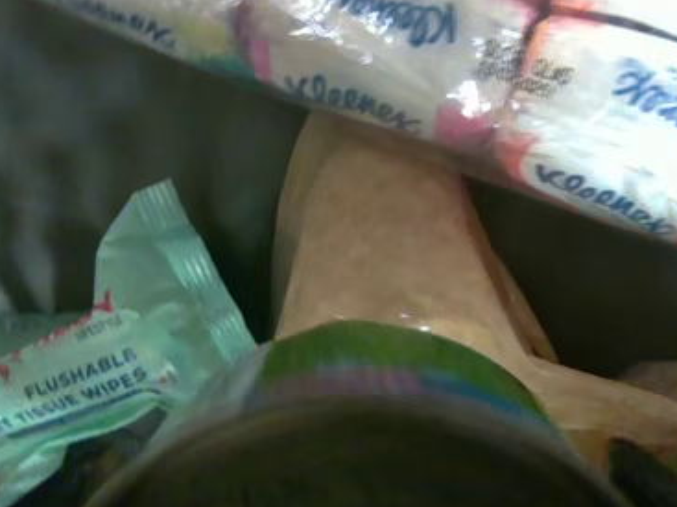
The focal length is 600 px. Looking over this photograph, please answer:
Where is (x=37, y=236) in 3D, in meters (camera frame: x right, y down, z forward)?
(-0.107, -0.006, 0.218)

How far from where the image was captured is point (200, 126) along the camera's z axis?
0.198 meters

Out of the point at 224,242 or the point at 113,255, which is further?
the point at 224,242

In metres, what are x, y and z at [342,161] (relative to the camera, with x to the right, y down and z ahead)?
(0.001, -0.026, 0.168)

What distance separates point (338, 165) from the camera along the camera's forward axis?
6.62 inches

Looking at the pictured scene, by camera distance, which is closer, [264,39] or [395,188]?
[264,39]

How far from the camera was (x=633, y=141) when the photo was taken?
0.336 ft

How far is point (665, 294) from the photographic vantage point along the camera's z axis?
0.170 meters

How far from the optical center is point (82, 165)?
0.688 ft

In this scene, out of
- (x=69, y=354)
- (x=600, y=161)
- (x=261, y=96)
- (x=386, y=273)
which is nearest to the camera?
(x=600, y=161)

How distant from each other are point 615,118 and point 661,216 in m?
0.020

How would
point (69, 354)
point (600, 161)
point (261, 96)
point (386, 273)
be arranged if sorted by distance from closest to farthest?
1. point (600, 161)
2. point (386, 273)
3. point (69, 354)
4. point (261, 96)

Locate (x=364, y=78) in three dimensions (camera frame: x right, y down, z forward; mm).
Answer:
(5, -35, 118)

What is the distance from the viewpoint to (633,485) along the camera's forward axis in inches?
3.08

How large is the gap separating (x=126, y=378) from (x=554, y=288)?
126mm

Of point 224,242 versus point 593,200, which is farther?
point 224,242

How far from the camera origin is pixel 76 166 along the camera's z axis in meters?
0.210

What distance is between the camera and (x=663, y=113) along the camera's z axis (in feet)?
0.327

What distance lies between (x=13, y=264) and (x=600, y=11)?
0.686 ft

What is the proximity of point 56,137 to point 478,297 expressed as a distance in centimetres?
15.6

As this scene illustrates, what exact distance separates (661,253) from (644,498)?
0.368 ft

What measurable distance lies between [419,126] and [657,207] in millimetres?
47

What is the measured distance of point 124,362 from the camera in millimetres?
166
